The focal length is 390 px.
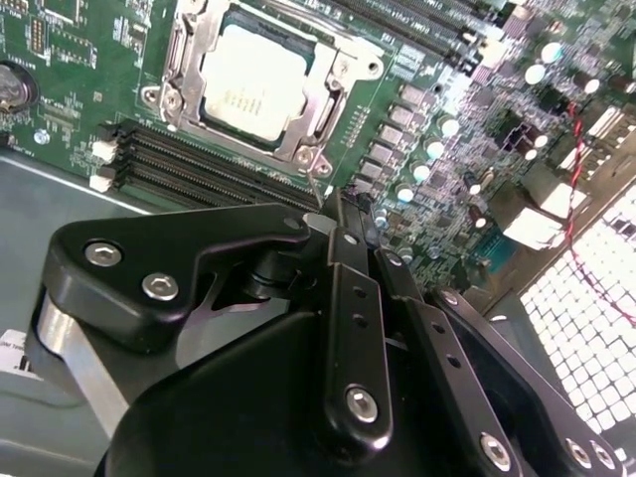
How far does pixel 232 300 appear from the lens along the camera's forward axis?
0.106 metres

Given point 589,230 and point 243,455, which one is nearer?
point 243,455

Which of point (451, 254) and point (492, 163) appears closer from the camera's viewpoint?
point (492, 163)

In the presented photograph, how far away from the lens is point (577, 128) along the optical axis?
0.530 ft

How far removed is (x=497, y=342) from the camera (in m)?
0.106

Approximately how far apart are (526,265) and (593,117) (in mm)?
77

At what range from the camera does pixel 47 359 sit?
77mm

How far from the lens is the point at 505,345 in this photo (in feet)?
0.347

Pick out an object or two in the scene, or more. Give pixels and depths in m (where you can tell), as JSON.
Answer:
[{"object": "thin silvery cpu cover", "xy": [190, 55], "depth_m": 0.176}, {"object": "green motherboard", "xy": [60, 129], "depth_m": 0.209}, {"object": "thin silver wire locking lever", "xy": [315, 188]}]

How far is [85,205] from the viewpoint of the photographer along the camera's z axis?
0.701ft

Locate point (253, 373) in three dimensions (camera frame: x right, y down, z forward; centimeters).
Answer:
(-1.1, 2.4, 6.9)

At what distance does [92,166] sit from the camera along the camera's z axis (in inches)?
8.65

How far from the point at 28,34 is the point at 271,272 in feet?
0.583

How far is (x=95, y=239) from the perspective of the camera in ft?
0.244

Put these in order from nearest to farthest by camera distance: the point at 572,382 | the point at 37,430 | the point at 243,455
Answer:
the point at 243,455 → the point at 37,430 → the point at 572,382

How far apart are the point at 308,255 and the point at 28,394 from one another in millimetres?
112

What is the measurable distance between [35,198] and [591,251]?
27.2 centimetres

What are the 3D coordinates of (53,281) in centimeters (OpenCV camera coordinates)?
(-4.7, 0.8, 6.9)
